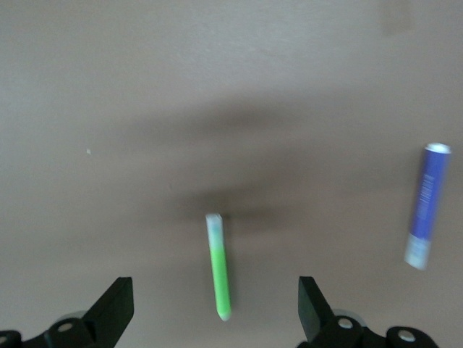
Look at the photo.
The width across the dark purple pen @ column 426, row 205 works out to 22 millimetres.
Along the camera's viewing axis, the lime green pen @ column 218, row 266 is 308 millimetres out.
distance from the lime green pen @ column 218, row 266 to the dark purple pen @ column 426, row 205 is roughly 221 millimetres
